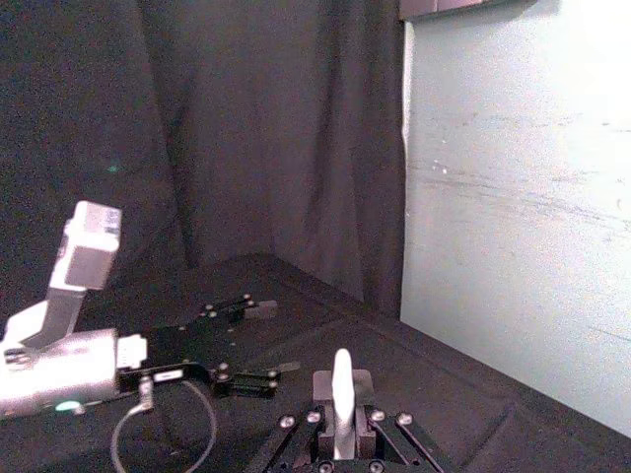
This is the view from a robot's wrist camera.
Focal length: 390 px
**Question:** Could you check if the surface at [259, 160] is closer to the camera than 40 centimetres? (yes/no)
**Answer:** No.

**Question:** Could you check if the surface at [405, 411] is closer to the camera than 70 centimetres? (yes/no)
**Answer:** Yes.

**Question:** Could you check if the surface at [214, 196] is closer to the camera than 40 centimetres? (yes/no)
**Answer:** No.

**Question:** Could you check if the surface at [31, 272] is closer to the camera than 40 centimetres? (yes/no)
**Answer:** No.

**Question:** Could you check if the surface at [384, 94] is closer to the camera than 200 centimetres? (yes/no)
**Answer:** Yes.

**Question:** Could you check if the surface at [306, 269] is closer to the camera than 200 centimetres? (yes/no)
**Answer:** Yes.

